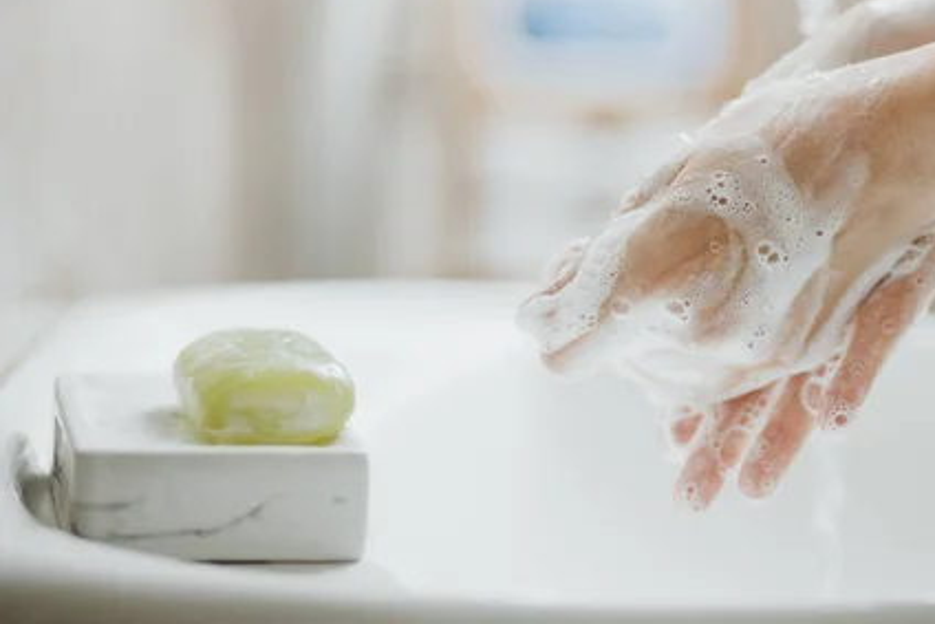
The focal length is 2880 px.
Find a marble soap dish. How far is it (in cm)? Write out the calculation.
Position in the image: (199, 481)
Edge pixels: (56, 444), (364, 525)
Span in the image = sqrt((364 - 56)^2 + (525 - 444)^2) = 318 px
Physical span: about 8.7 cm
Distance from the camera = focal length * physical span / span in the image = 2880 * 8.7 / 318 = 78.8 cm
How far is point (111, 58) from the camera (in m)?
1.094
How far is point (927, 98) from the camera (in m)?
0.822
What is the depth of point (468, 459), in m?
0.976
